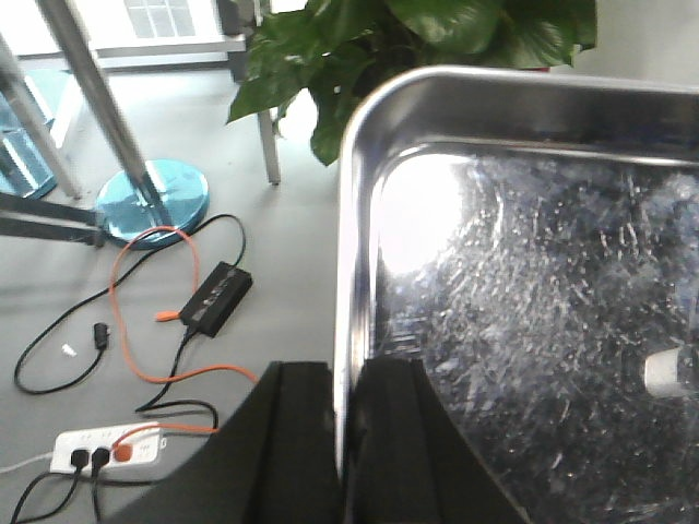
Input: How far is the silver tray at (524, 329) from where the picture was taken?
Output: 6.6 inches
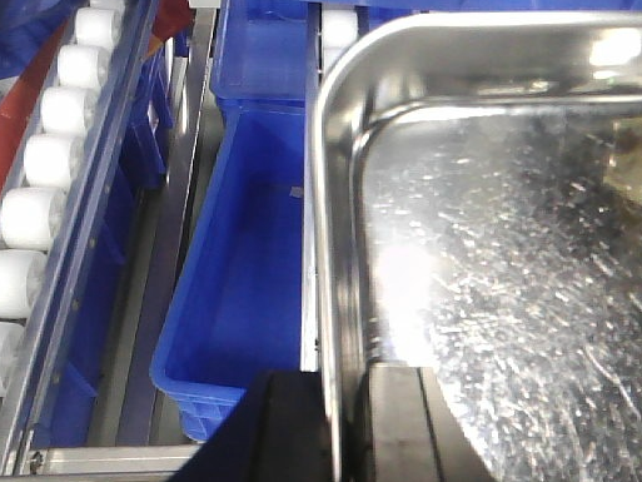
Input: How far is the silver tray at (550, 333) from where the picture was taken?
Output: 6.0 inches
